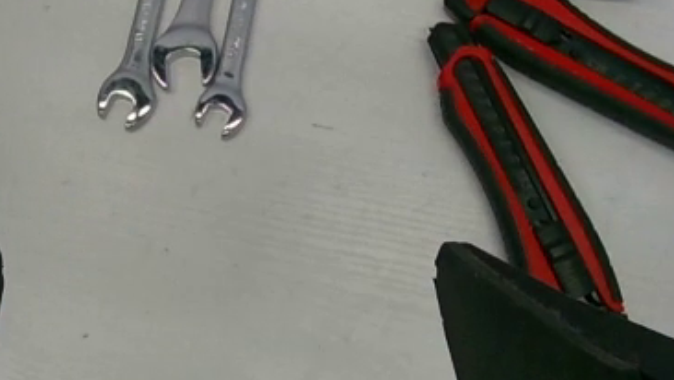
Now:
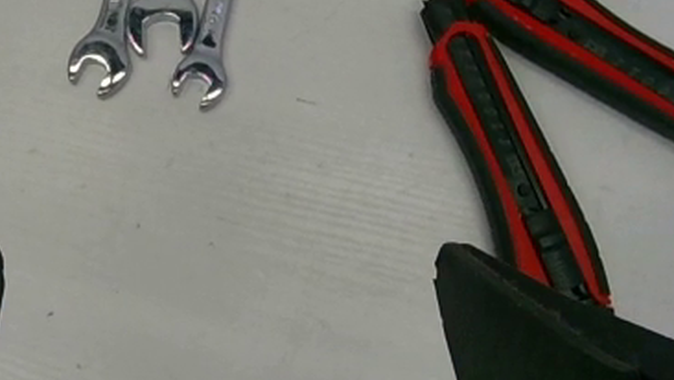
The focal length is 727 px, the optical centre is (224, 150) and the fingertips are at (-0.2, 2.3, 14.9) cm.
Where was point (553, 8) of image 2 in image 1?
[554, 30]
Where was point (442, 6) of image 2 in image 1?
[448, 32]
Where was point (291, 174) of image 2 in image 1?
[310, 196]
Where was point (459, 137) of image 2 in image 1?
[469, 155]
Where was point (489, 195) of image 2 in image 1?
[500, 209]
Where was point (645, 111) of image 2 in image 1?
[648, 124]
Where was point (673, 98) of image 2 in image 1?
out of view
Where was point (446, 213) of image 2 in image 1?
[460, 228]
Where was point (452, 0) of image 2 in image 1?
[457, 27]
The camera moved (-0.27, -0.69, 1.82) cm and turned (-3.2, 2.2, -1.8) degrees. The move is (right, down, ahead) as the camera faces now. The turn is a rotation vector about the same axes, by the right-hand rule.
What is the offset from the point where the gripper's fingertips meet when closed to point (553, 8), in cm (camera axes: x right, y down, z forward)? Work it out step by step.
In image 1: (554, 30)
Lens distortion: small
Corrected for the turn = (554, 30) rotated by (3.2, -2.2, 1.8) degrees = (528, 0)
Parallax in x = 528 - 553 = -25 px
Pixels from centre = 528 - 224 = 304 px
Depth = (focal length × move right - pixels from centre × move ahead) / parallax = (727 × (-0.27) - 304 × 1.82) / (-25) = (-196.29 - 553.28) / (-25) = -749.57 / (-25) = 30.0 cm
Right of the camera = (x - centre x) × depth / focal length = (553 - 224) × 30.0 / 727 = 13.6 cm
Down from the camera = (y - centre y) × depth / focal length = (8 - 150) × 30.0 / 727 = -5.9 cm
Offset = (right, down, depth) - fingertips = (13.6, -5.9, 30.0) - (-0.2, 2.3, 14.9) = (13.8, -8.2, 15.1) cm
Is that point where the fingertips would close? no
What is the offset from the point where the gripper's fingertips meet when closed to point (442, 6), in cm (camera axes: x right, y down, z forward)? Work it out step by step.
In image 1: (448, 32)
Lens distortion: small
Corrected for the turn = (448, 32) rotated by (3.2, -2.2, 1.8) degrees = (424, -2)
Parallax in x = 424 - 442 = -18 px
Pixels from centre = 424 - 224 = 200 px
Depth = (focal length × move right - pixels from centre × move ahead) / parallax = (727 × (-0.27) - 200 × 1.82) / (-18) = (-196.29 - 364) / (-18) = -560.29 / (-18) = 31.1 cm
Right of the camera = (x - centre x) × depth / focal length = (442 - 224) × 31.1 / 727 = 9.3 cm
Down from the camera = (y - centre y) × depth / focal length = (6 - 150) × 31.1 / 727 = -6.2 cm
Offset = (right, down, depth) - fingertips = (9.3, -6.2, 31.1) - (-0.2, 2.3, 14.9) = (9.5, -8.5, 16.2) cm
Is that point where the fingertips would close? no
